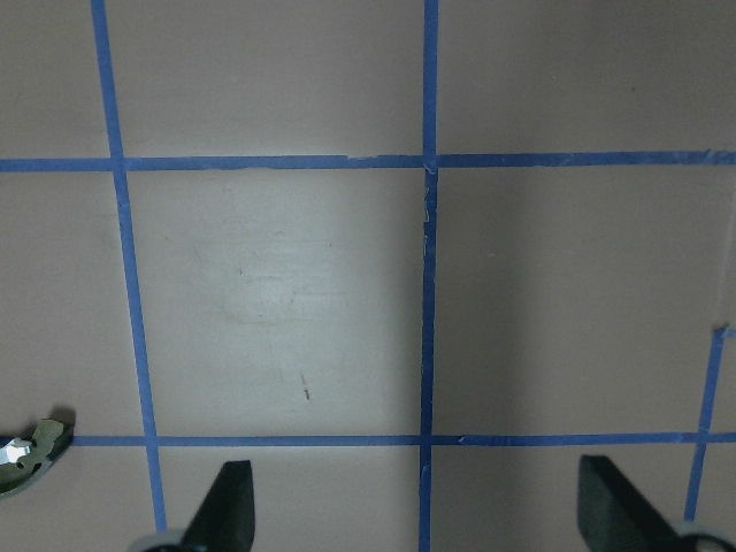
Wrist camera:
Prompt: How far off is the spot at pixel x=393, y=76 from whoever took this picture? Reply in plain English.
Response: About 39.4 cm from the camera.

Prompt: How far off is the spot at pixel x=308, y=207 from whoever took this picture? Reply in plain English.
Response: About 41.8 cm from the camera.

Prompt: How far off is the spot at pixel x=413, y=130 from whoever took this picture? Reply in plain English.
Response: About 40.3 cm from the camera.

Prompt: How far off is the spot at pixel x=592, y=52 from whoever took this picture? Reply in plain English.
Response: About 38.8 cm from the camera.

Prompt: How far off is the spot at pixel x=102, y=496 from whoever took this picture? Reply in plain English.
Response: About 48.6 cm from the camera.

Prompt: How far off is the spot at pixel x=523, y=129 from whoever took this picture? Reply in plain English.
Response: About 40.2 cm from the camera.

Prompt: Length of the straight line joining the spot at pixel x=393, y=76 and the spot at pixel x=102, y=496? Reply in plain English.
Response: I'd say 44.5 cm.

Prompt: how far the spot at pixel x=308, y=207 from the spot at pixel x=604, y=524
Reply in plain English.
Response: approx 32.9 cm

